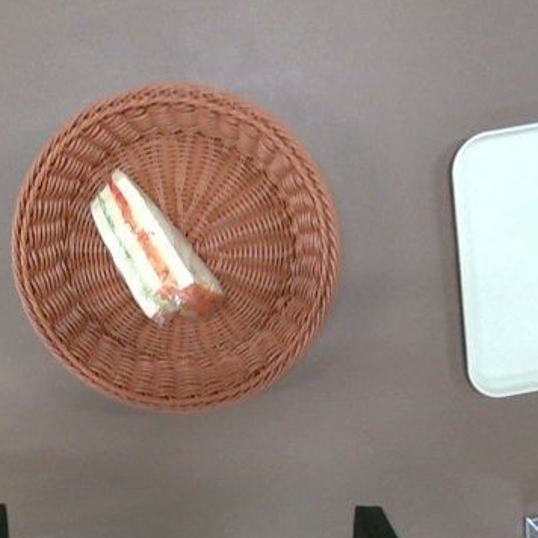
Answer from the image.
To fit around the basket, the fingers should spread 292 mm.
The basket is at a depth of 575 mm.
